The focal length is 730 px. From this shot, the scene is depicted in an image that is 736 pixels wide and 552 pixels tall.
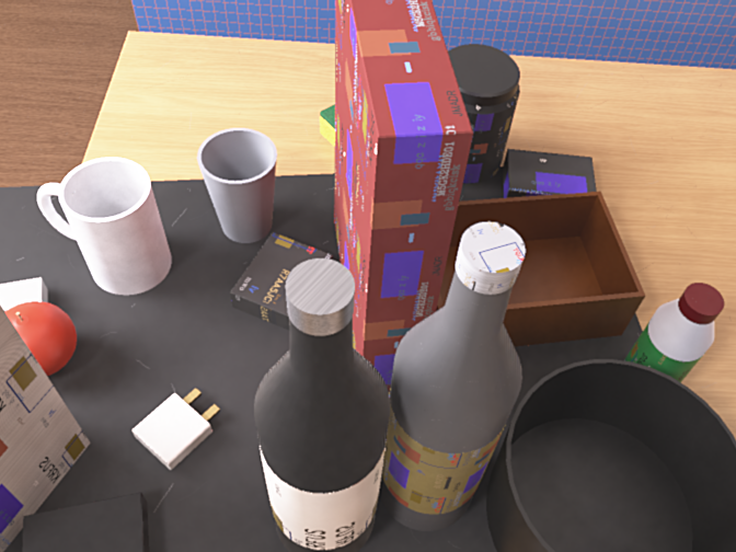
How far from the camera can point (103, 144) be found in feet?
2.580

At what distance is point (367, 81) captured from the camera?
40.6cm

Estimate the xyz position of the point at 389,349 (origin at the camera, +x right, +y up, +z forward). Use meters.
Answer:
(0.016, -0.056, 0.560)

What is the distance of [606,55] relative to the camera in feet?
3.216

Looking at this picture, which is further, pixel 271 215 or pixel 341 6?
pixel 271 215

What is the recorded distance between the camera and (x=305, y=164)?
0.782 meters

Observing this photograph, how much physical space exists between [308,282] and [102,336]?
15.27 inches

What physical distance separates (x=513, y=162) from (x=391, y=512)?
0.382m

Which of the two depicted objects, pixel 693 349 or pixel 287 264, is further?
pixel 287 264

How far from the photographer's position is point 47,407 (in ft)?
1.695

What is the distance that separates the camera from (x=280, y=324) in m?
0.655

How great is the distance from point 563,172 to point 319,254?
0.273 metres

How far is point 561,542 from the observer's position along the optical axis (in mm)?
551

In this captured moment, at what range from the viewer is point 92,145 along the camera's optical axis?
30.90 inches

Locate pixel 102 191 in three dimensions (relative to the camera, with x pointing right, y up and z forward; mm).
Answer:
(-232, 74, 656)

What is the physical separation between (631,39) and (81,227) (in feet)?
2.409
